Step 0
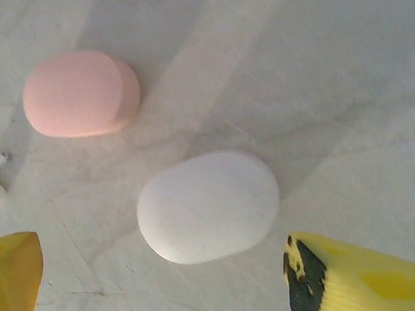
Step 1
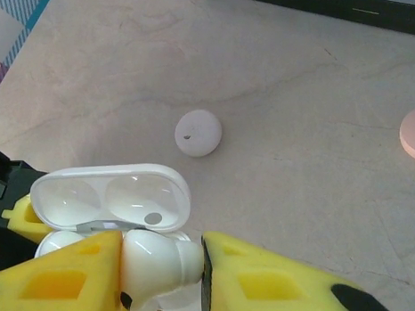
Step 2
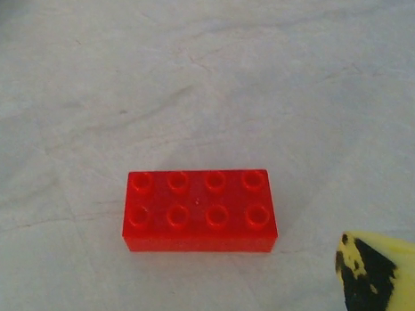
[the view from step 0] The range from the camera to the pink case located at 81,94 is 6 inches.
